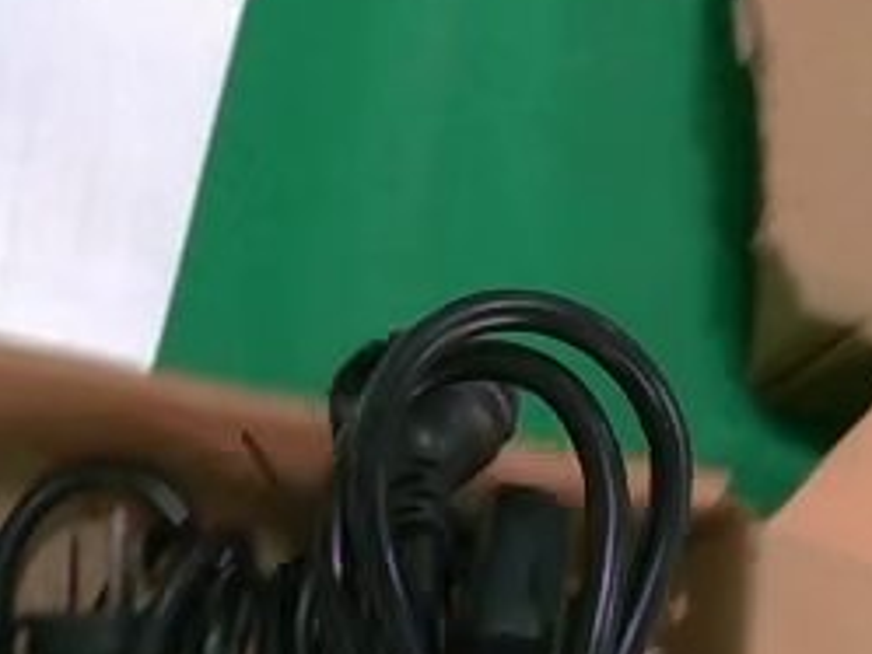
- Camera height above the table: 33 centimeters
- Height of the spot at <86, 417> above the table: 4 centimeters
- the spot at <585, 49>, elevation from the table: 0 centimeters
